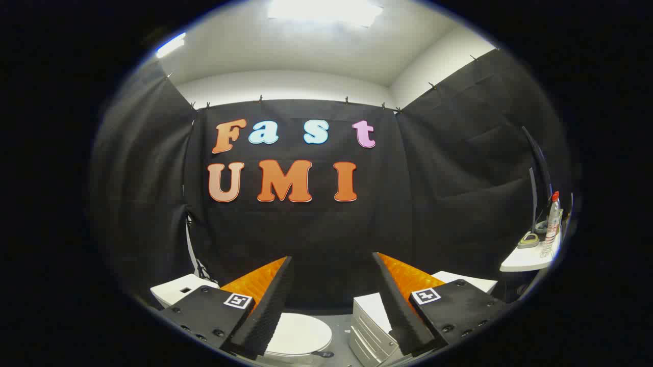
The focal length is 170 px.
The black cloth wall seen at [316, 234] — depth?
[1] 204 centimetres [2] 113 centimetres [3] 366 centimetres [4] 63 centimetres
2
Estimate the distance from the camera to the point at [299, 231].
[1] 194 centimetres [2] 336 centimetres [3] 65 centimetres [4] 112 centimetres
4
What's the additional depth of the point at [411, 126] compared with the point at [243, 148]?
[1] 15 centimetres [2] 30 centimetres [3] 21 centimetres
3
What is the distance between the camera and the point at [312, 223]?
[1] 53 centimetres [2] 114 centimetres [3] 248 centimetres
2
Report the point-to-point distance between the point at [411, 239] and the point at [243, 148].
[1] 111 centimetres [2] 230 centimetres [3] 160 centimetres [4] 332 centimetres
3
